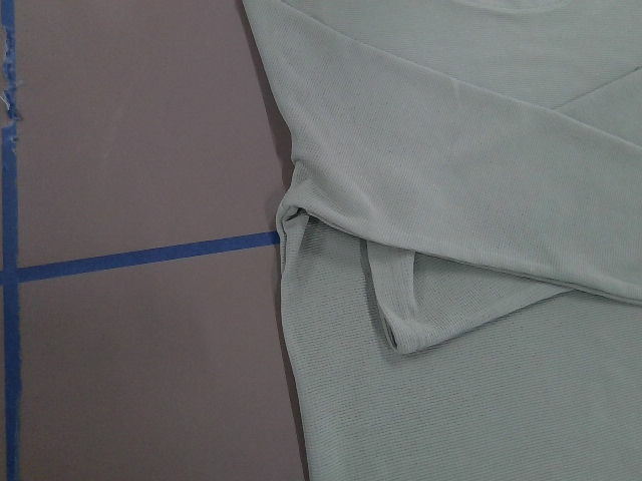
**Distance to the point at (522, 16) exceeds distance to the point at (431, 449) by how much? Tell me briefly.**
The point at (522, 16) is farther by 12.4 cm.

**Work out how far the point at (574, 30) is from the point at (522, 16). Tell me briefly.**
5.2 cm

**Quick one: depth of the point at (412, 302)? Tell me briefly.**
Its depth is about 33.8 cm.

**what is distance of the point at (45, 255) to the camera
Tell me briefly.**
31.8 cm.

